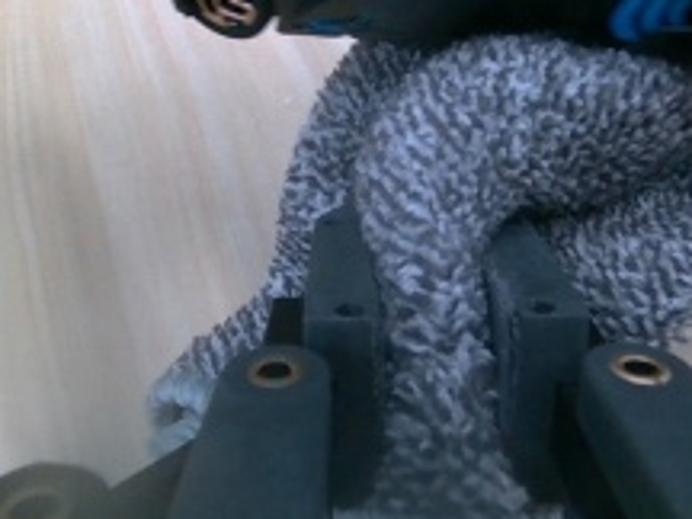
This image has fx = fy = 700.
- How far is the grey cloth near column 578, row 174 from me, looking through this camera?
[A] 2.4 cm
[B] 8.7 cm
[C] 4.6 cm
- B
- In this picture, how far from the camera is pixel column 514, row 104?
[A] 17.6 cm
[B] 8.2 cm
- B
- How far into the scene is pixel column 232, row 382, counting from the camera?
[A] 7.0 cm
[B] 15.2 cm
- A
- Need depth of pixel column 402, row 177 from the camera.
[A] 8.7 cm
[B] 3.7 cm
[C] 2.5 cm
[D] 5.7 cm
- A
- Please give distance of the grey cloth near column 578, row 174 from pixel column 402, row 177.
- 2.2 cm
